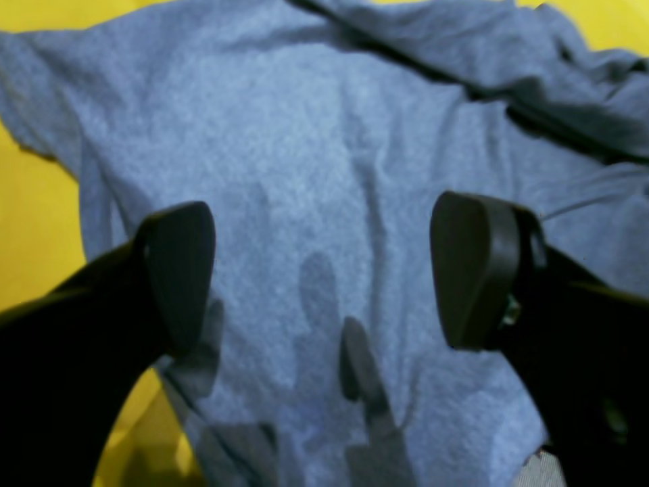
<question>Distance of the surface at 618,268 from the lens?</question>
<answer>About 28.1cm.</answer>
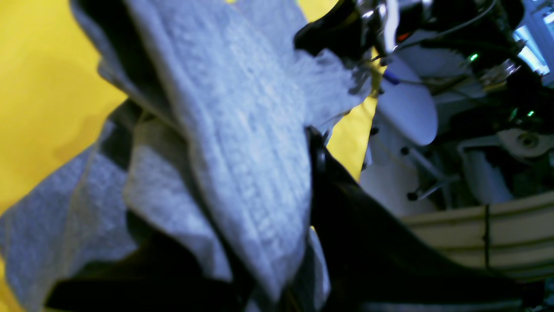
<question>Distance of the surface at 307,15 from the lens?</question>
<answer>About 36.6cm.</answer>
